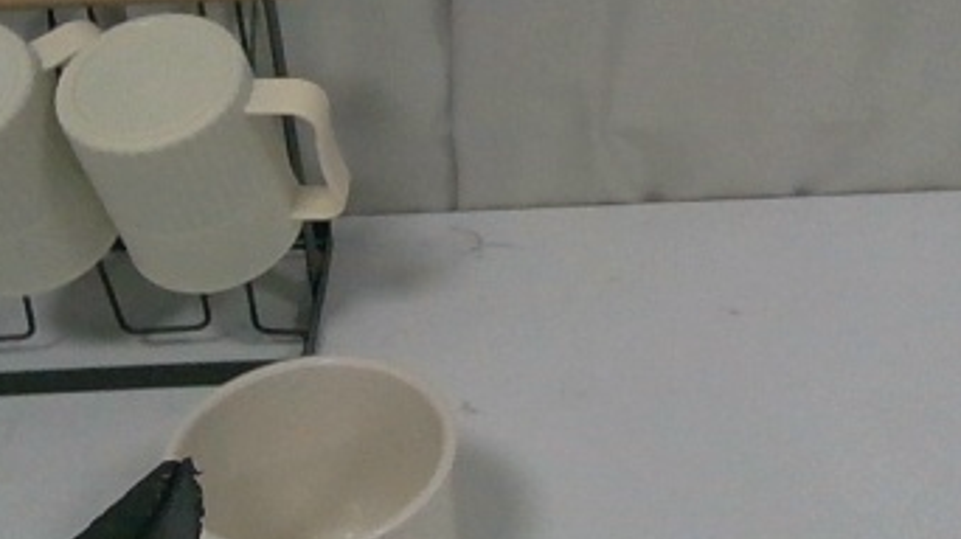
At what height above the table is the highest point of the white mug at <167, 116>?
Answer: It reaches 17.0 cm.
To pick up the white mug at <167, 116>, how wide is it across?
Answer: About 9.7 cm, judging by the image.
